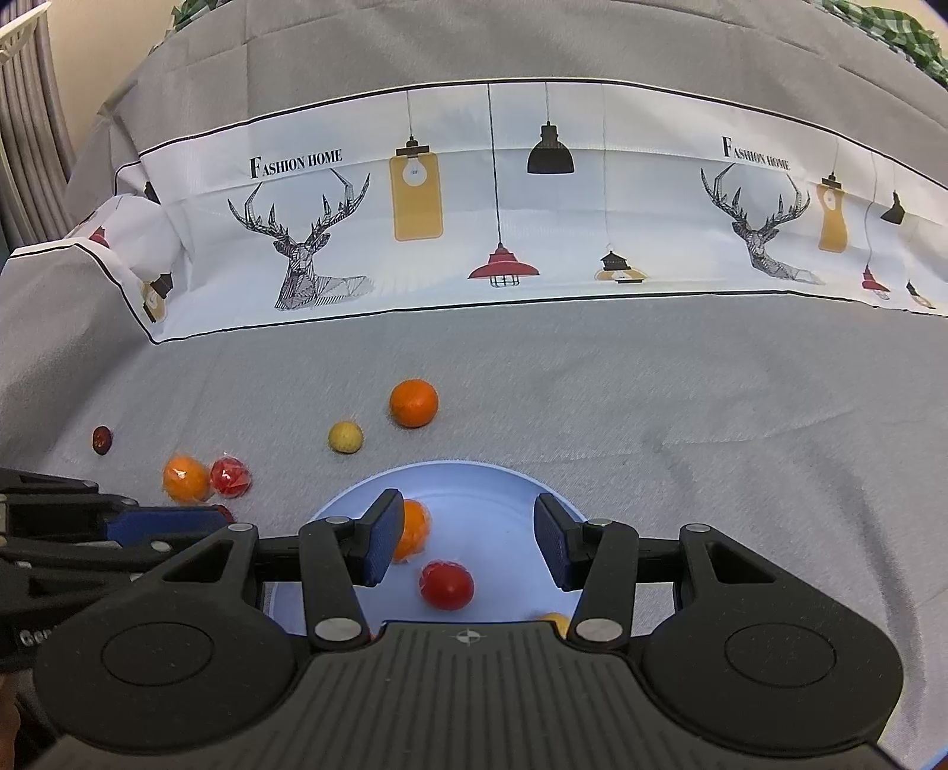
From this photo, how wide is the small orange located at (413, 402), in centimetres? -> ~3.9 cm
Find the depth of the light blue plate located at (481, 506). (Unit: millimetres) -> ~288 mm
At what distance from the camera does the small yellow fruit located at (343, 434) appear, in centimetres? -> ~33.4 cm
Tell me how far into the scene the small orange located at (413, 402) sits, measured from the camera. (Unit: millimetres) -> ~344 mm
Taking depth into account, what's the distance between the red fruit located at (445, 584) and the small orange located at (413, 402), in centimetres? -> ~15.4 cm
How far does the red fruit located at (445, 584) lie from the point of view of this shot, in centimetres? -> ~23.0 cm
